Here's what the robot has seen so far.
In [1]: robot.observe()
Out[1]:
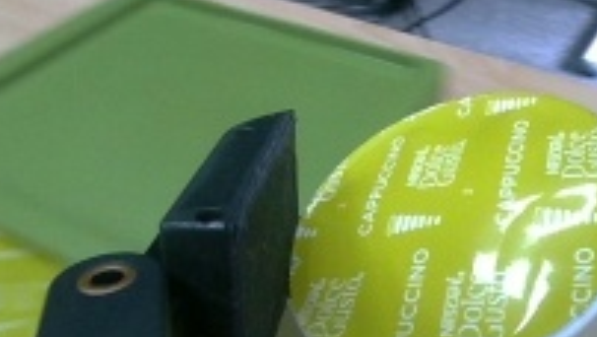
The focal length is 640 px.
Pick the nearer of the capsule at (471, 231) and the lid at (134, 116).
The capsule is the nearer one.

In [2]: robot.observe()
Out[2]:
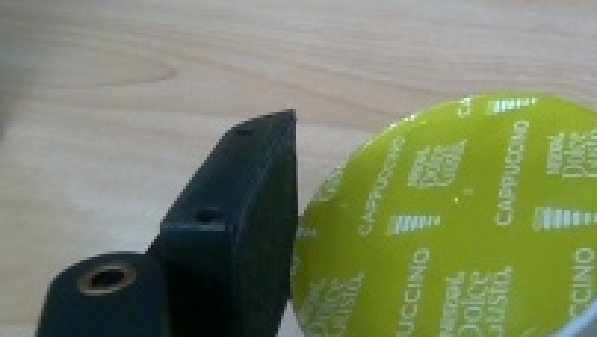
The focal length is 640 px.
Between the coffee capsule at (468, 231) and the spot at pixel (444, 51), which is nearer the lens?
I'd say the coffee capsule at (468, 231).

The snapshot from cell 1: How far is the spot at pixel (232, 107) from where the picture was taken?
Approximately 206 mm.

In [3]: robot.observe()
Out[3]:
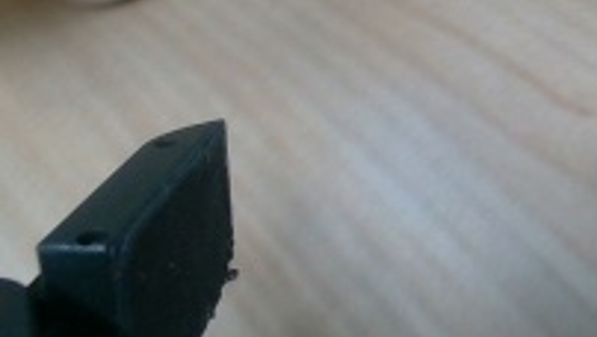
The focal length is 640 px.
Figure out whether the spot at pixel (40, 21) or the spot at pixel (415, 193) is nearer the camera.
Closer: the spot at pixel (415, 193)

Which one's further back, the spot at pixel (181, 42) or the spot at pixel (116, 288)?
The spot at pixel (181, 42) sits farther back.

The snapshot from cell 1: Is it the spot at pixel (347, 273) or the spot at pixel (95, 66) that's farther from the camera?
The spot at pixel (95, 66) is further away.

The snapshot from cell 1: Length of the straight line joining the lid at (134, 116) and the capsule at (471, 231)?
150 mm or so.

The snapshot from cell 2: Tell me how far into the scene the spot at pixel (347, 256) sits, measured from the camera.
It's 83 mm away.

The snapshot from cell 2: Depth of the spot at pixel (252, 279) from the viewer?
Roughly 75 mm from the viewpoint.

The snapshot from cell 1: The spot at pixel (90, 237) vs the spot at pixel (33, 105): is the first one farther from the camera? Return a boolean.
false

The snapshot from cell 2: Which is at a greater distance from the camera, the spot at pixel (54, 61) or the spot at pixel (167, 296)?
The spot at pixel (54, 61) is the more distant one.

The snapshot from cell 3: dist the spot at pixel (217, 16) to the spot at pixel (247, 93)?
Approximately 27 mm.

